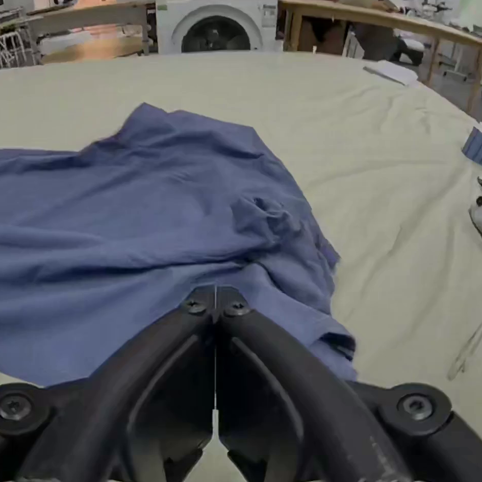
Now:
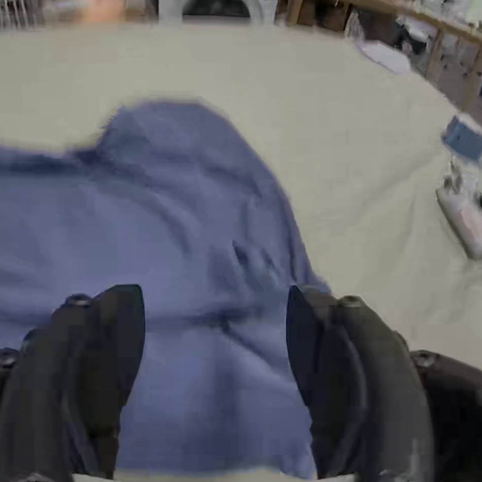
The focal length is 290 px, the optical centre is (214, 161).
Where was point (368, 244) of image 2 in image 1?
[412, 277]
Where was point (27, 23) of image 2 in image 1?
[26, 61]
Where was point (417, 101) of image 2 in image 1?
[432, 114]
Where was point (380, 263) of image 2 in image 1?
[426, 296]
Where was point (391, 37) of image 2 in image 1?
[390, 52]
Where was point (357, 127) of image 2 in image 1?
[380, 149]
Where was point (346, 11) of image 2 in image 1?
[343, 29]
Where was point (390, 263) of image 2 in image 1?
[436, 294]
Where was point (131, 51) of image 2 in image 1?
[135, 86]
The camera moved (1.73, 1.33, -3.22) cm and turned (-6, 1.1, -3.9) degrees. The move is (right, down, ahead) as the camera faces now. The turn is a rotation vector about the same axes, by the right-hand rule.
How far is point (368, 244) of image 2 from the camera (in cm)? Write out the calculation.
In image 1: (412, 277)
Lens distortion: too large to triangulate
Depth ≈ 27.1 cm
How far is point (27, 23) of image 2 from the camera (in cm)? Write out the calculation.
In image 1: (26, 61)
Lens distortion: too large to triangulate
Depth ≈ 336.9 cm
